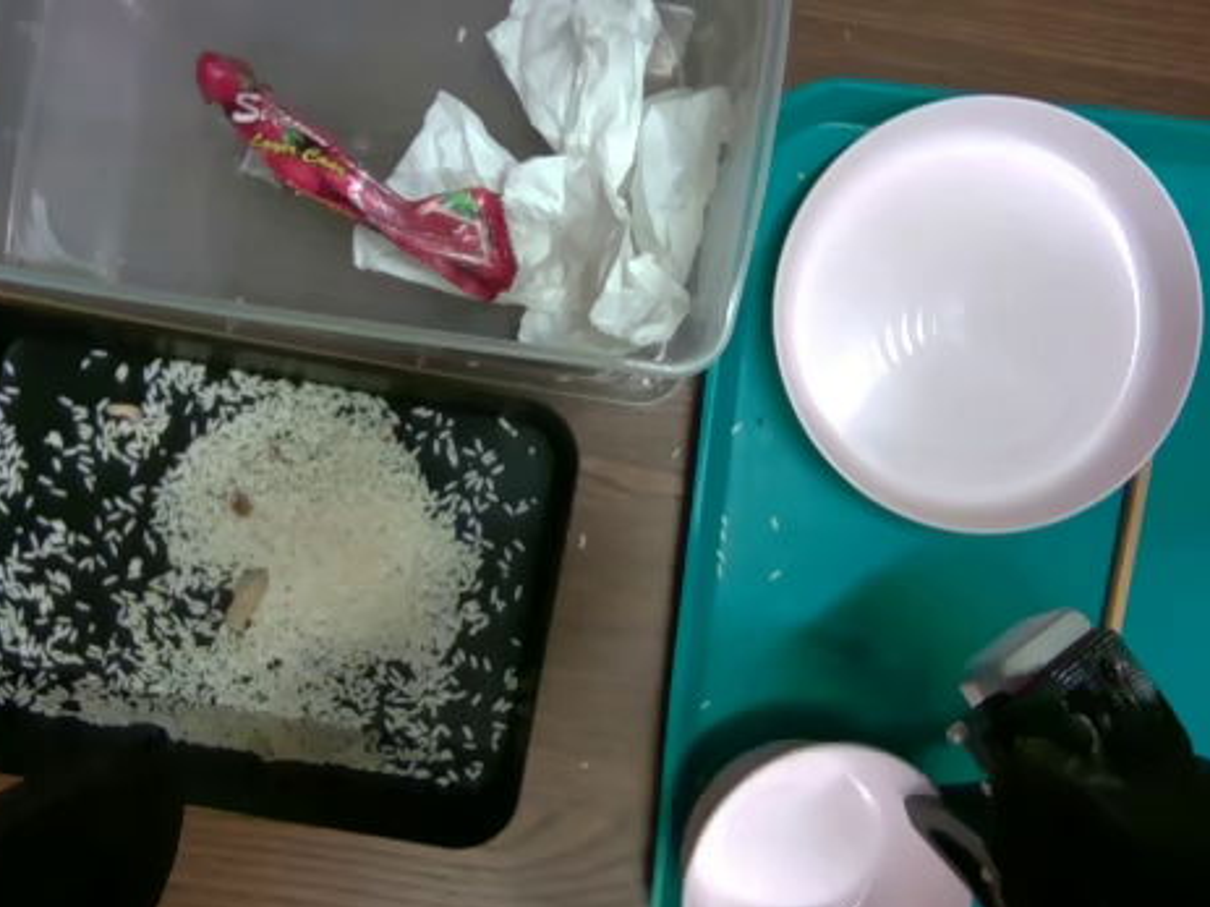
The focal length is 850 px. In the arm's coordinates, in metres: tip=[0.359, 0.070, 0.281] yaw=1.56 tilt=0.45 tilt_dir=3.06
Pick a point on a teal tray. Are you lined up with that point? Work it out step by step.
Teal tray: at (824, 652)
Spot straight below the gripper: (565, 544)
Offset right in the image: about 0.118 m
Offset up in the image: about -0.048 m
Image right, in the arm's axes = (cos(yaw), sin(yaw)) = (cos(1.56), sin(1.56)) = (0.011, 1.000)
Image up, in the arm's axes = (-sin(yaw), cos(yaw)) = (-1.000, 0.011)
Move = offset right * image right + offset up * image up = 0.118 * (0.011, 1.000) + (-0.048) * (-1.000, 0.011) = (0.049, 0.117) m
New position = tip + move = (0.359, 0.070) + (0.049, 0.117) = (0.408, 0.187) m
Distance to move = sqrt(0.049^2 + 0.117^2) = 0.127 m
Lined up (within 0.02 m)? 0.127 >= 0.02, so no
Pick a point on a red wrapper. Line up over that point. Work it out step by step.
Red wrapper: at (445, 226)
Spot straight below the gripper: (565, 544)
Offset right in the image: about -0.050 m
Offset up in the image: about 0.131 m
Image right, in the arm's axes = (cos(yaw), sin(yaw)) = (cos(1.56), sin(1.56)) = (0.011, 1.000)
Image up, in the arm's axes = (-sin(yaw), cos(yaw)) = (-1.000, 0.011)
Move = offset right * image right + offset up * image up = -0.050 * (0.011, 1.000) + 0.131 * (-1.000, 0.011) = (-0.132, -0.049) m
New position = tip + move = (0.359, 0.070) + (-0.132, -0.049) = (0.227, 0.021) m
Distance to move = sqrt((-0.132)^2 + (-0.049)^2) = 0.141 m
Lined up already (within 0.02 m)? 0.141 >= 0.02, so no
